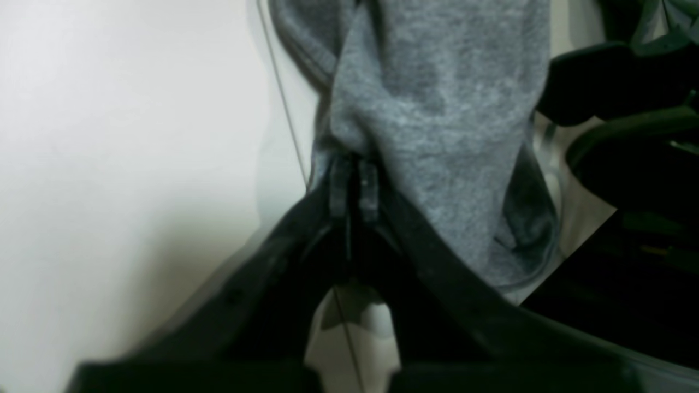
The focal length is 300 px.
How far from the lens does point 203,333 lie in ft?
0.172

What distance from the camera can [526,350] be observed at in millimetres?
47

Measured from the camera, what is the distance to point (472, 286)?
6.0 cm

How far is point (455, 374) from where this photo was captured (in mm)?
39

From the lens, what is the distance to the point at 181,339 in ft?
0.169
